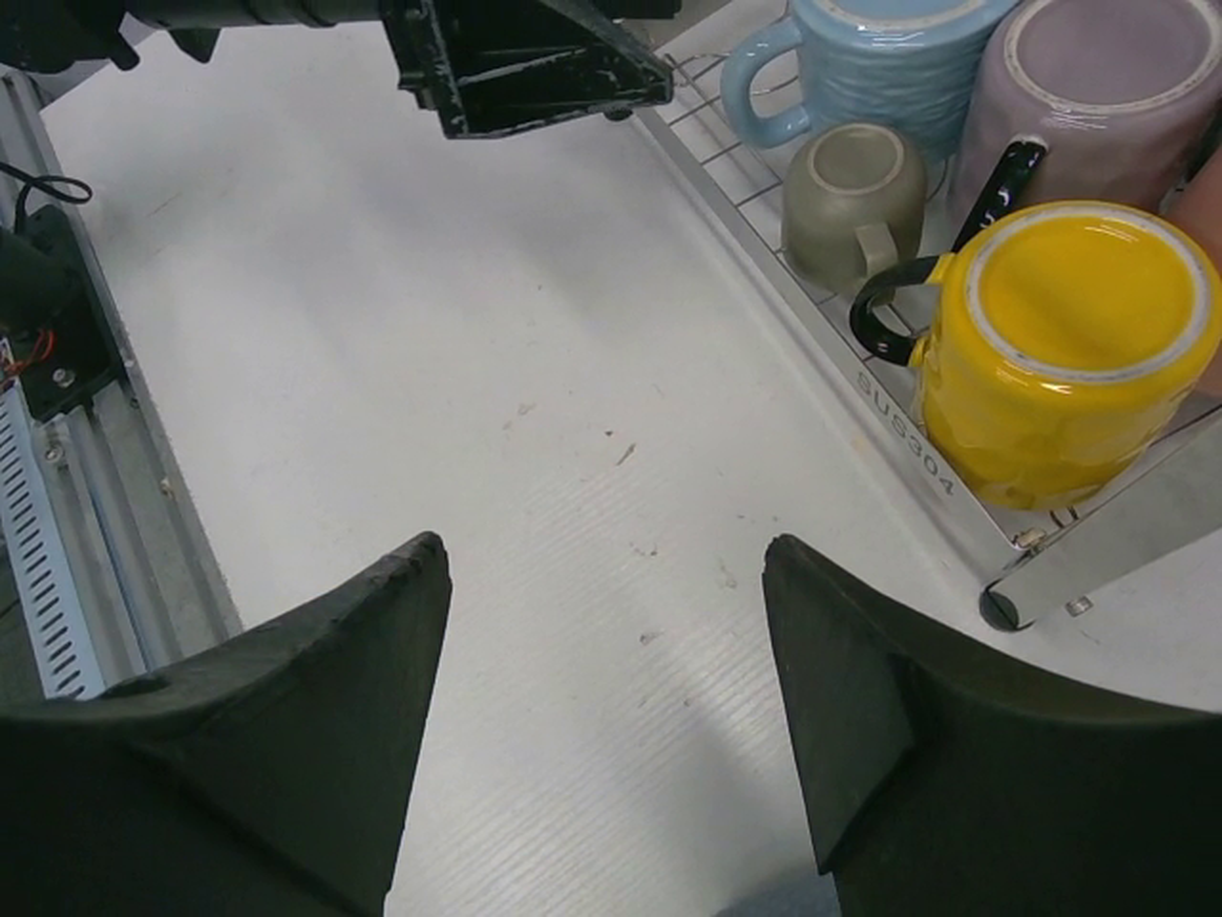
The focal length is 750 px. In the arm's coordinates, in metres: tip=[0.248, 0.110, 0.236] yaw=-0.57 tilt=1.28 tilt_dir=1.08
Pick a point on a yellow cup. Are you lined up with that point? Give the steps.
Yellow cup: at (1075, 329)
Going straight down, the gripper lands at: (720, 673)
Gap right in the image ≈ 0.129 m
Gap up in the image ≈ 0.088 m
Image right, in the arm's axes = (cos(yaw), sin(yaw)) = (cos(-0.57), sin(-0.57)) = (0.842, -0.540)
Image up, in the arm's axes = (-sin(yaw), cos(yaw)) = (0.540, 0.842)
Move = gap right × image right + gap up × image up = 0.129 × (0.842, -0.540) + 0.088 × (0.540, 0.842) = (0.156, 0.004) m
Target = tip + move = (0.248, 0.110) + (0.156, 0.004) = (0.404, 0.114) m
Length of the move = √(0.156² + 0.004²) = 0.156 m
Lined up (within 0.02 m)? 0.156 ≥ 0.02, so no
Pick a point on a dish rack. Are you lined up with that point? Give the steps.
Dish rack: at (1037, 562)
Going straight down, the gripper lands at: (720, 673)
Gap right in the image ≈ 0.124 m
Gap up in the image ≈ 0.029 m
Image right, in the arm's axes = (cos(yaw), sin(yaw)) = (cos(-0.57), sin(-0.57)) = (0.842, -0.540)
Image up, in the arm's axes = (-sin(yaw), cos(yaw)) = (0.540, 0.842)
Move = gap right × image right + gap up × image up = 0.124 × (0.842, -0.540) + 0.029 × (0.540, 0.842) = (0.120, -0.043) m
Target = tip + move = (0.248, 0.110) + (0.120, -0.043) = (0.368, 0.067) m
Length of the move = √(0.120² + (-0.043)²) = 0.127 m
Lined up (within 0.02 m)? 0.127 ≥ 0.02, so no
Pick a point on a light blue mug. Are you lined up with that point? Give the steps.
Light blue mug: at (881, 62)
Going straight down, the gripper lands at: (720, 673)
Gap right in the image ≈ 0.090 m
Gap up in the image ≈ 0.232 m
Image right, in the arm's axes = (cos(yaw), sin(yaw)) = (cos(-0.57), sin(-0.57)) = (0.842, -0.540)
Image up, in the arm's axes = (-sin(yaw), cos(yaw)) = (0.540, 0.842)
Move = gap right × image right + gap up × image up = 0.090 × (0.842, -0.540) + 0.232 × (0.540, 0.842) = (0.201, 0.147) m
Target = tip + move = (0.248, 0.110) + (0.201, 0.147) = (0.449, 0.257) m
Length of the move = √(0.201² + 0.147²) = 0.249 m
Lined up (within 0.02 m)? 0.249 ≥ 0.02, so no
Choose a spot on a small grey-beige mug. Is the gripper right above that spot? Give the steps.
Small grey-beige mug: at (854, 182)
Going straight down, the gripper lands at: (720, 673)
Gap right in the image ≈ 0.076 m
Gap up in the image ≈ 0.189 m
Image right, in the arm's axes = (cos(yaw), sin(yaw)) = (cos(-0.57), sin(-0.57)) = (0.842, -0.540)
Image up, in the arm's axes = (-sin(yaw), cos(yaw)) = (0.540, 0.842)
Move = gap right × image right + gap up × image up = 0.076 × (0.842, -0.540) + 0.189 × (0.540, 0.842) = (0.166, 0.118) m
Target = tip + move = (0.248, 0.110) + (0.166, 0.118) = (0.414, 0.228) m
Length of the move = √(0.166² + 0.118²) = 0.204 m
Lined up (within 0.02 m)? 0.204 ≥ 0.02, so no
